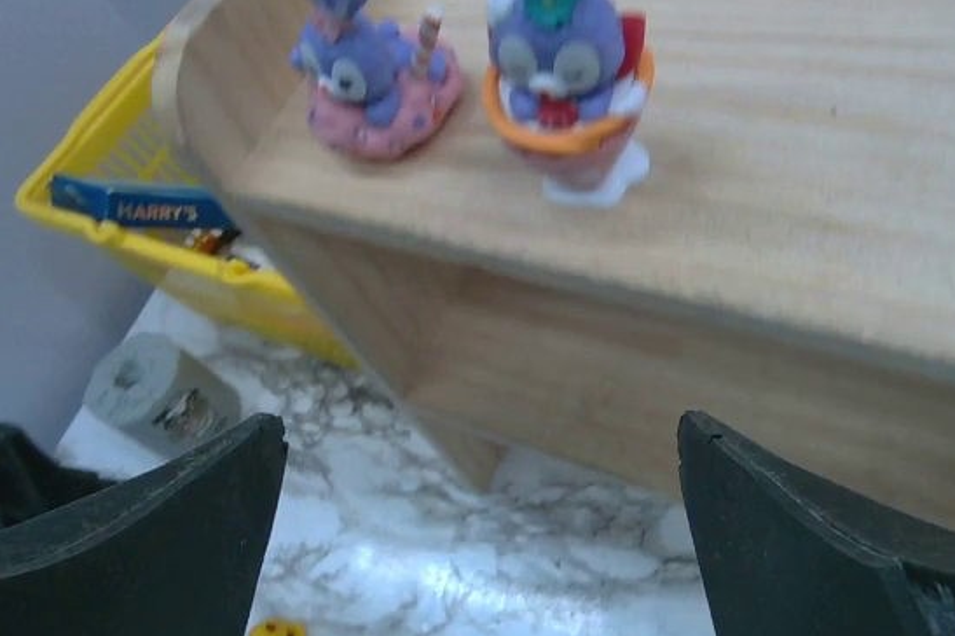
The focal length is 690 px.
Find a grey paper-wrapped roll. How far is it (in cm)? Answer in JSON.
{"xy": [154, 392], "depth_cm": 65.5}
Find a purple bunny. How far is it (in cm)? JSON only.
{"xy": [557, 42], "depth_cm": 17.9}
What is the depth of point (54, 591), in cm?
7.3
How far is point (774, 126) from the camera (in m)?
0.234
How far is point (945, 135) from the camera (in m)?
0.216
